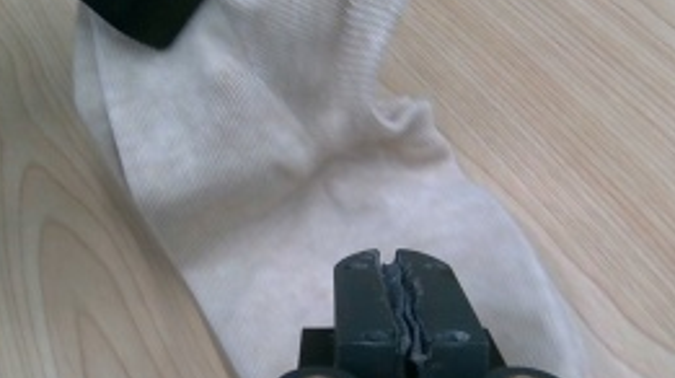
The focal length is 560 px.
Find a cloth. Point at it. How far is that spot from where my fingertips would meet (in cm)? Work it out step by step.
Where the fingertips would meet: at (387, 301), depth ≈ 11.2 cm
Cloth: at (288, 172), depth ≈ 14.4 cm
Forward = object depth − fingertip depth = 14.4 − 11.2 = 3.2 cm
Right of the fingertips ≈ -2.3 cm
Down from the fingertips ≈ -3.1 cm
Distance = √(forward² + right² + down²) = √(3.2² + (-2.3)² + (-3.1)²) = 5.0 cm
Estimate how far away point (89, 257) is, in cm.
17.6
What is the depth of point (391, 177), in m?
0.176
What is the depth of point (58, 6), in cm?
24.2
